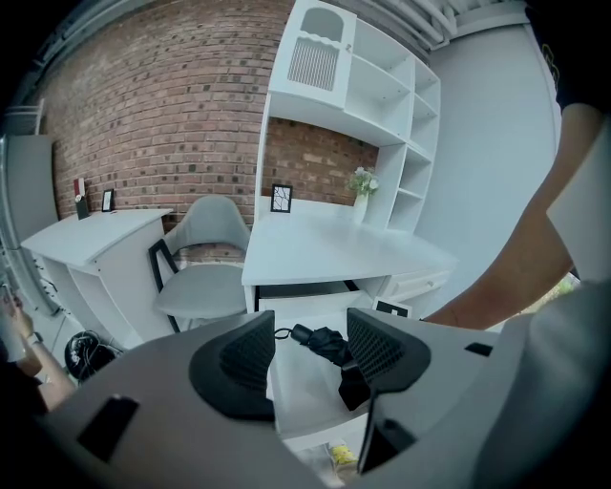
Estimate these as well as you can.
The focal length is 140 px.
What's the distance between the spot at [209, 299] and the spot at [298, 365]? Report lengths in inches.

Around 18.1 inches, point to point.

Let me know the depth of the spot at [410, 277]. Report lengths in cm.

42.4 centimetres.

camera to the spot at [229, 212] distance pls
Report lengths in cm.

The camera is 73.3 centimetres from the spot at [229, 212].

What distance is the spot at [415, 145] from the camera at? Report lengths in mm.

Somewhere near 589 millimetres.

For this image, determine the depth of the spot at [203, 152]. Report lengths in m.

0.603 metres, roughly.

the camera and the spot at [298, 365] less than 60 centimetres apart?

yes

